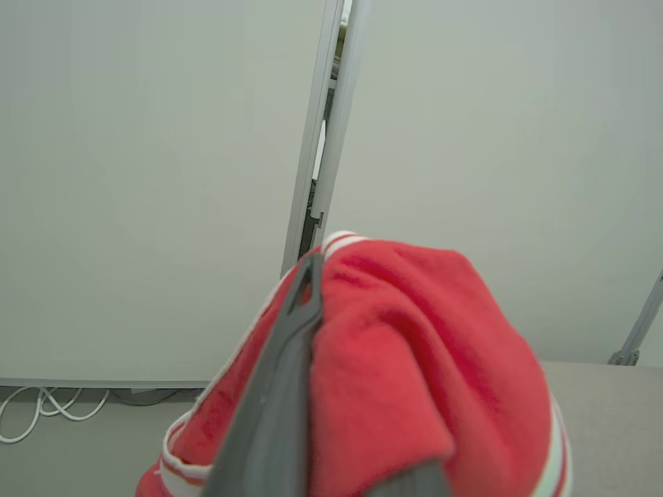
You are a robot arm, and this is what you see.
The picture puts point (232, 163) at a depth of 625 mm.
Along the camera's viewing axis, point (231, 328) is 745 mm out.
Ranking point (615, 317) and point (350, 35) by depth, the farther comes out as point (615, 317).
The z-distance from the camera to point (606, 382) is 554 mm.
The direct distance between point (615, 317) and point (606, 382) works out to 649 mm.
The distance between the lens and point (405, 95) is 651 mm.
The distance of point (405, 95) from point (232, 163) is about 356 mm.
